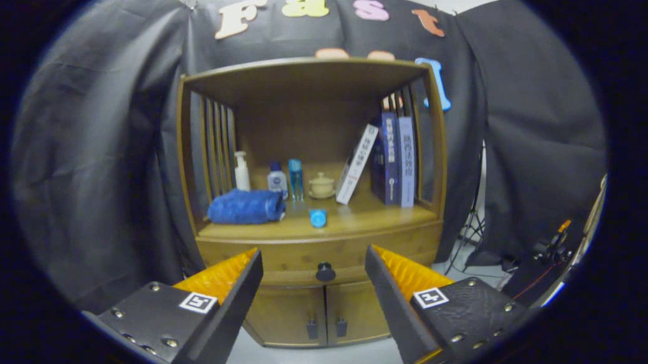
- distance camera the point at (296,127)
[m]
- 0.683 metres.
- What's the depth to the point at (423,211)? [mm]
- 433 millimetres.
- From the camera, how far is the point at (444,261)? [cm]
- 104.0 centimetres.
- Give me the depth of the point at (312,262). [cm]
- 36.9 centimetres.
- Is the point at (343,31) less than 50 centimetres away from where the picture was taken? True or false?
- False.
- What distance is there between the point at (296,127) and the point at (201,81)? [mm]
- 395 millimetres.
